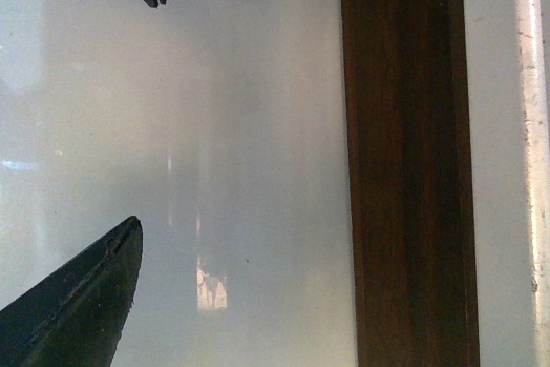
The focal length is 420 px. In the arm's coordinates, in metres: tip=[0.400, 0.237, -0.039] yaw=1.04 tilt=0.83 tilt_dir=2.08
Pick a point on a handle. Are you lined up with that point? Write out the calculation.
Handle: pixel (532, 144)
Going straight down, the gripper lands at: (169, 218)
Error right in the picture ≈ 0.012 m
Error up in the picture ≈ 0.017 m
Picture right, in the arm's axes = (cos(yaw), sin(yaw)) = (cos(1.04), sin(1.04)) = (0.506, 0.862)
Picture up, in the arm's axes = (-sin(yaw), cos(yaw)) = (-0.862, 0.506)
Move = error right × picture right + error up × picture up = 0.012 × (0.506, 0.862) + 0.017 × (-0.862, 0.506) = (-0.009, 0.019) m
Target = tip + move = (0.400, 0.237) + (-0.009, 0.019) = (0.391, 0.256) m
Length of the move = √((-0.009)² + 0.019²) = 0.021 m
Lined up (within 0.02 m)? 0.021 ≥ 0.02, so no
